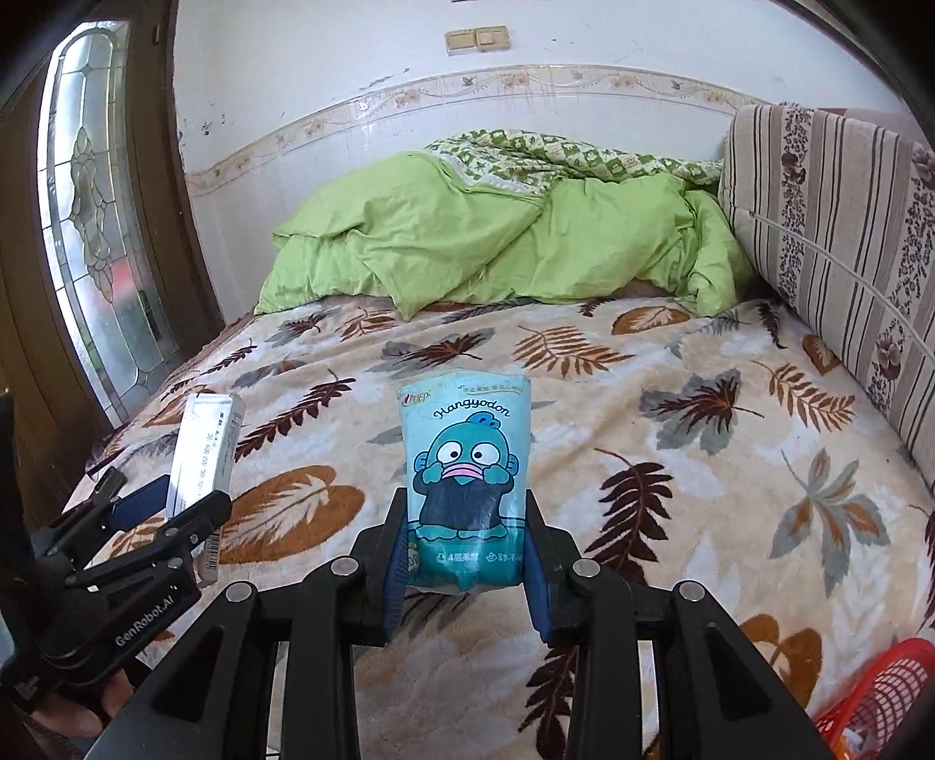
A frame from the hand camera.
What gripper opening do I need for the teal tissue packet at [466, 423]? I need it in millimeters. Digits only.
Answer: 36
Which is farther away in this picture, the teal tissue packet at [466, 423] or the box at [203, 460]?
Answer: box
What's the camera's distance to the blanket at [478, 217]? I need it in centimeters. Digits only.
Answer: 61.1
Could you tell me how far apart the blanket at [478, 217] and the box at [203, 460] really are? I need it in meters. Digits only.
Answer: 0.614
